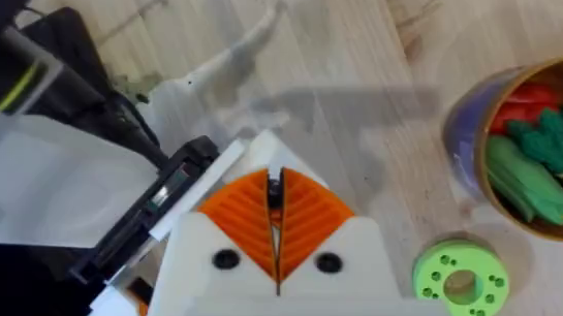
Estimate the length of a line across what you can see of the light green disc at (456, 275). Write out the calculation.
Actual span ≈ 9.1 cm
Opposite edges: (425, 253), (500, 307)
Span in the image = √((500 − 425)² + (307 − 253)²) = 92 px
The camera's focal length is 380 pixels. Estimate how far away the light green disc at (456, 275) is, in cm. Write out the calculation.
Distance from the camera = focal length × actual span / span in the image = 380 × 9.1 / 92 = 37.6 cm
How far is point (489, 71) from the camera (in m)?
0.357
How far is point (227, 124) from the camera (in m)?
0.391
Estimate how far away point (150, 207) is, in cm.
20.5
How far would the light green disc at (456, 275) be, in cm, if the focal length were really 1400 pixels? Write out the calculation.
Distance from the camera = focal length × actual span / span in the image = 1400 × 9.1 / 92 = 138.5 cm
